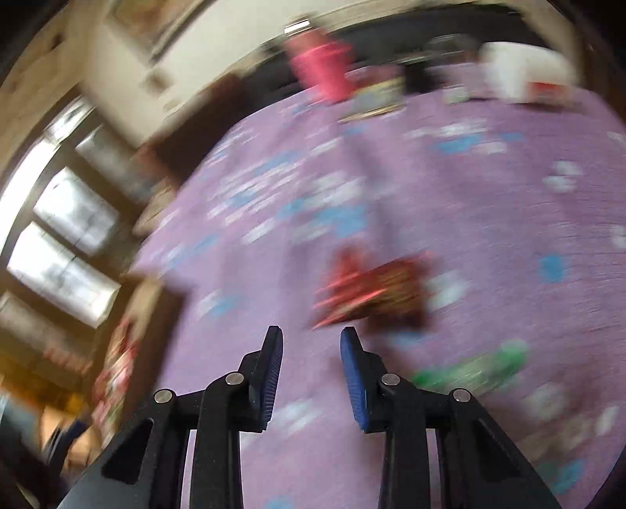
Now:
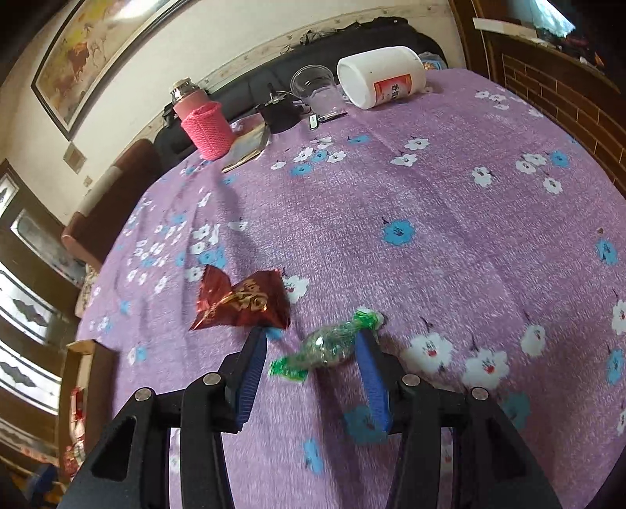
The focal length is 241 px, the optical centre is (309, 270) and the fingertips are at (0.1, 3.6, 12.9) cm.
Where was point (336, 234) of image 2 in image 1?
[491, 244]
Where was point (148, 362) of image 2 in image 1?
[226, 320]
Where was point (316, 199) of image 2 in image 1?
[470, 192]
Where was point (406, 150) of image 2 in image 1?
[559, 172]
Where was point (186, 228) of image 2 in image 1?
[293, 175]
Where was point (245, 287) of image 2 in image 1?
[392, 271]
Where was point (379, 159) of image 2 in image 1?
[534, 171]
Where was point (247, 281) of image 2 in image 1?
[393, 265]
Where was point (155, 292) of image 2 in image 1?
[246, 239]
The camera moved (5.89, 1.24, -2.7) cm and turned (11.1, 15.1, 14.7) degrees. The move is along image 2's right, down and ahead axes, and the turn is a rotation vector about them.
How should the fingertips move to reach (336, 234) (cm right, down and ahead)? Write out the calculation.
Same point in image 1: (491, 244)
Lens distortion: too large to triangulate
Depth by eye ≈ 18.0 cm
Right of the camera = (x - centre x) × depth / focal length = (336 - 309) × 18.0 / 241 = 2.0 cm
Down from the camera = (y - centre y) × depth / focal length = (234 - 270) × 18.0 / 241 = -2.7 cm
From the fingertips = (right, down, depth) - fingertips = (2.0, -2.7, 18.0) - (0.1, 3.6, 12.9) = (1.9, -6.3, 5.1) cm
Would closing now pinch that exact spot? no
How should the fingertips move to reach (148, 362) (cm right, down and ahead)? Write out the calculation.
Same point in image 1: (226, 320)
Lens distortion: too large to triangulate
Depth by eye ≈ 19.4 cm
Right of the camera ≈ -16.6 cm
Down from the camera ≈ 9.6 cm
From the fingertips = (right, down, depth) - fingertips = (-16.6, 9.6, 19.4) - (0.1, 3.6, 12.9) = (-16.7, 6.0, 6.5) cm
Would closing now pinch that exact spot? no
